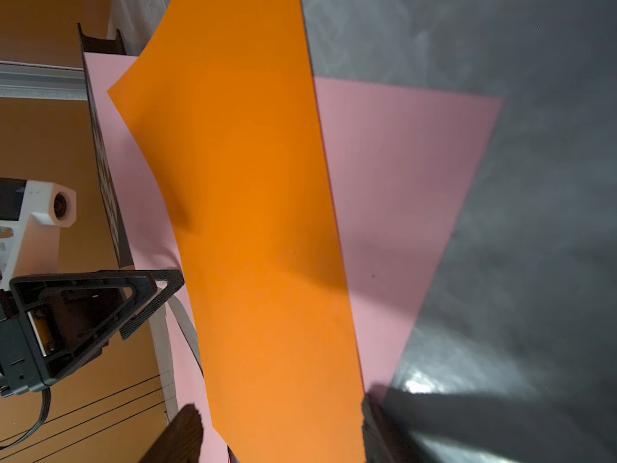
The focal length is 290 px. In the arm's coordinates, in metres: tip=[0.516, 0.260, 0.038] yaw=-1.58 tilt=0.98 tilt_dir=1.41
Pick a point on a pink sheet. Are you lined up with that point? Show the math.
Pink sheet: at (407, 139)
Going straight down, the gripper lands at: (342, 385)
Offset right in the image ≈ 0.015 m
Offset up in the image ≈ 0.080 m
Image right, in the arm's axes = (cos(yaw), sin(yaw)) = (cos(-1.58), sin(-1.58)) = (-0.009, -1.000)
Image up, in the arm's axes = (-sin(yaw), cos(yaw)) = (1.000, -0.009)
Move = offset right × image right + offset up × image up = 0.015 × (-0.009, -1.000) + 0.080 × (1.000, -0.009) = (0.080, -0.016) m
Goal = tip + move = (0.516, 0.260) + (0.080, -0.016) = (0.596, 0.244) m
Length of the move = √(0.080² + (-0.016)²) = 0.082 m
Lined up (within 0.02 m)? 0.082 ≥ 0.02, so no
